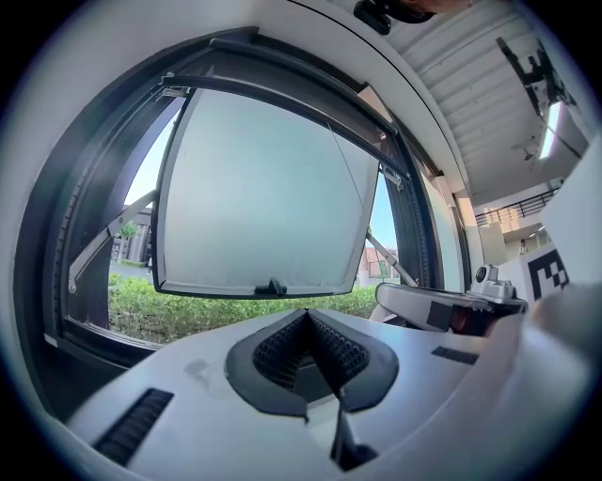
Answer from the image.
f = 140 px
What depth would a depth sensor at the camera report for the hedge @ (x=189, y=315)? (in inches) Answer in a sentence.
The depth of the hedge @ (x=189, y=315) is 32.7 inches.
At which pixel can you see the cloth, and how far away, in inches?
This photo doesn't show any cloth.
